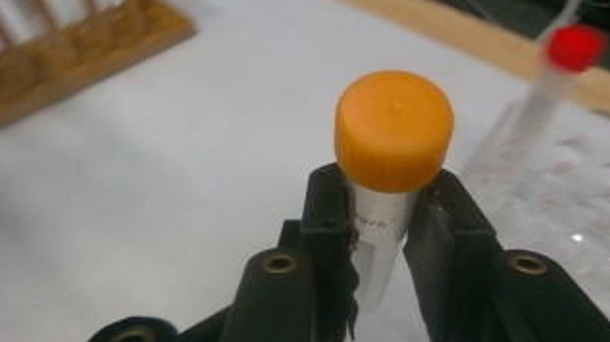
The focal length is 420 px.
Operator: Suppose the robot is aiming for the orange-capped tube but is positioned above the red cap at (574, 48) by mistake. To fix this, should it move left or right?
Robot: left
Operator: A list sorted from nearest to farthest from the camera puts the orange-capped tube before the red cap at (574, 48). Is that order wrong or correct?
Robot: correct
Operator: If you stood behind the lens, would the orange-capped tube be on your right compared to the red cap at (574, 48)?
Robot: no
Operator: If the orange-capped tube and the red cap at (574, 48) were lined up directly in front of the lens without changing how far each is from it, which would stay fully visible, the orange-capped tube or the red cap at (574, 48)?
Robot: the orange-capped tube
